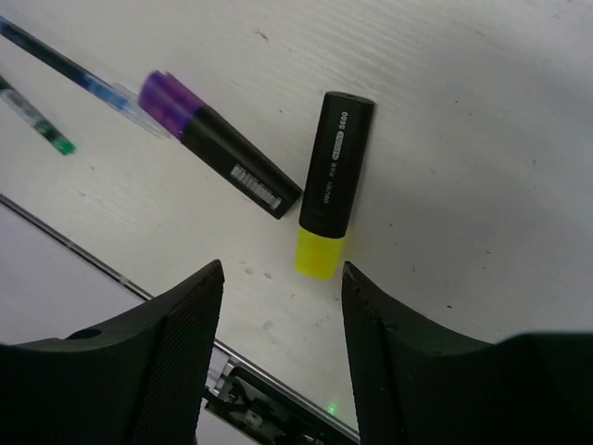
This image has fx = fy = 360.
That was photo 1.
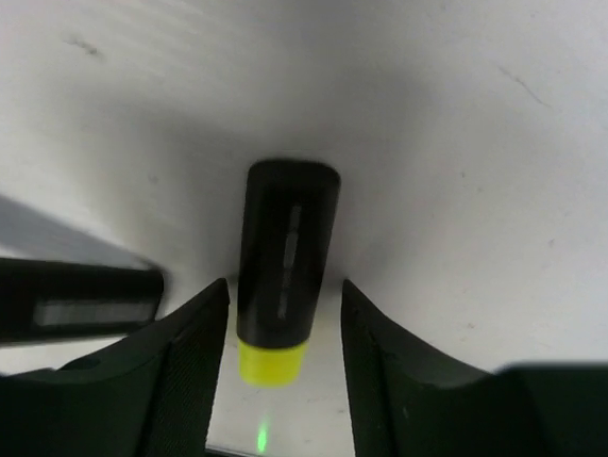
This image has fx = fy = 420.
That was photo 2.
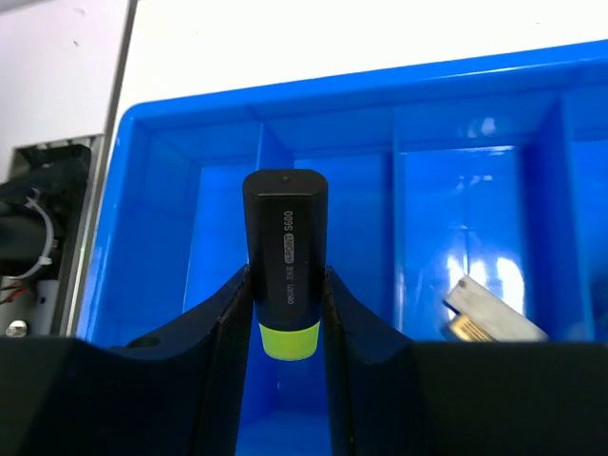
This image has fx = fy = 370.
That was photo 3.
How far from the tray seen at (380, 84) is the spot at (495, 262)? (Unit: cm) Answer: Just about 12.7 cm.
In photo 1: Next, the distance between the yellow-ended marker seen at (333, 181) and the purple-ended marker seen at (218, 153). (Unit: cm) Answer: About 6.7 cm.
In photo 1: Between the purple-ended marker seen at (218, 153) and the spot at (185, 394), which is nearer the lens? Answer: The spot at (185, 394) sits closer.
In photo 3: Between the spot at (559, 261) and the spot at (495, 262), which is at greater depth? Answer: Farther: the spot at (495, 262)
